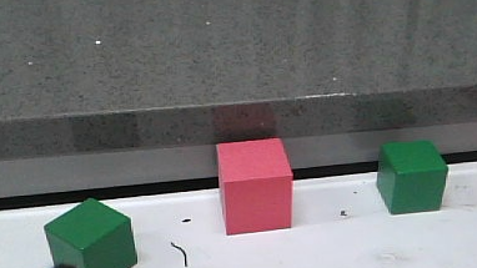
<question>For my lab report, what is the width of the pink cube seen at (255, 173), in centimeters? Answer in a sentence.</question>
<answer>To grasp the pink cube seen at (255, 173), the gripper must open about 6.1 centimeters.</answer>
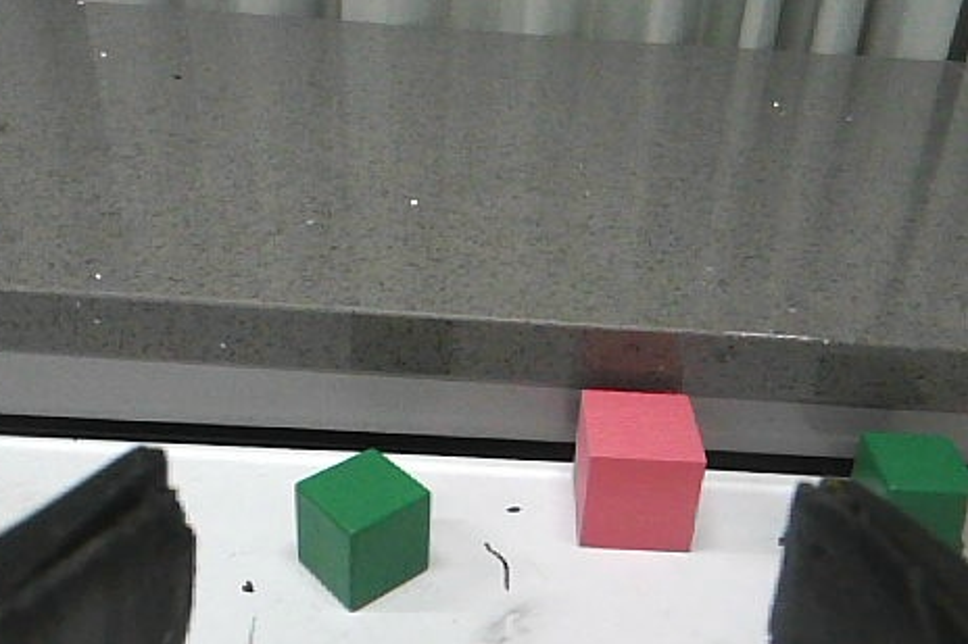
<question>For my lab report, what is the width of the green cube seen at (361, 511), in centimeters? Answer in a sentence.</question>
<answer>To grasp the green cube seen at (361, 511), the gripper must open about 7.5 centimeters.</answer>
